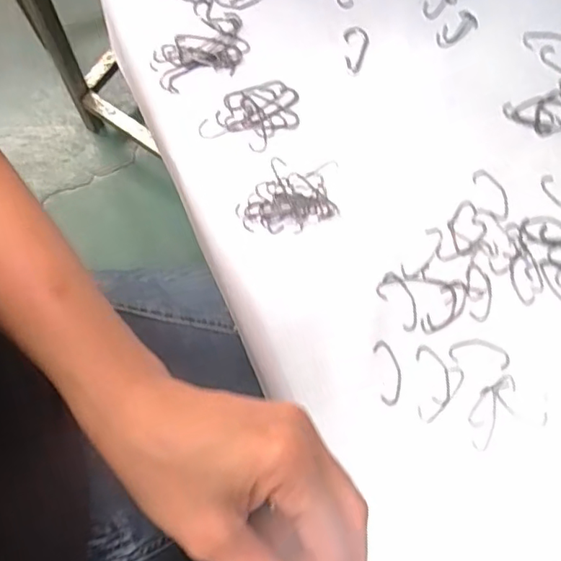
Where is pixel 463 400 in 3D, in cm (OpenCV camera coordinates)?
(11.6, 7.6, 35.9)

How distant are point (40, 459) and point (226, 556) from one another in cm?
15.7

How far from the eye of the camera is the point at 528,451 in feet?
1.160

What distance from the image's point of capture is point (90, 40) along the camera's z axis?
4.264ft

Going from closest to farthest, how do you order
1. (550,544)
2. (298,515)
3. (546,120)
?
1. (298,515)
2. (550,544)
3. (546,120)

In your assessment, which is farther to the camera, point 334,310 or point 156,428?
point 334,310

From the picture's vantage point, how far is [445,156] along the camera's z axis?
0.392m

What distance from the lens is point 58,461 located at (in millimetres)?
326

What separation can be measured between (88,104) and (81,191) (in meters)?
0.208

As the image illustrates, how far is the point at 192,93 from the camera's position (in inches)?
15.43

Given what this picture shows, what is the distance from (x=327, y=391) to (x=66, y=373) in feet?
0.545

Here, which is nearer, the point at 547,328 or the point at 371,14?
the point at 547,328

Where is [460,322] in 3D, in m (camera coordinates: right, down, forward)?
(0.118, 0.028, 0.368)

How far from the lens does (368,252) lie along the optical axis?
37.4 cm

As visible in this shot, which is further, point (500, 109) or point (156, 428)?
point (500, 109)

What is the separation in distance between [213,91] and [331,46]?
0.094m

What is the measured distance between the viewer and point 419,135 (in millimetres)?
394

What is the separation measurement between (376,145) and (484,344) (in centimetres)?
15.3

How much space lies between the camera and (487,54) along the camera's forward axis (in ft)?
1.354

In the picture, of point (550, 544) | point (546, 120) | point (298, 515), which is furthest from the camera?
point (546, 120)

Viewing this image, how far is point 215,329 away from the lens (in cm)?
44.5

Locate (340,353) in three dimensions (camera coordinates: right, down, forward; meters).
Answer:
(0.038, 0.046, 0.356)

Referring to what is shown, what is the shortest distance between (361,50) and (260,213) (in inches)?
5.80
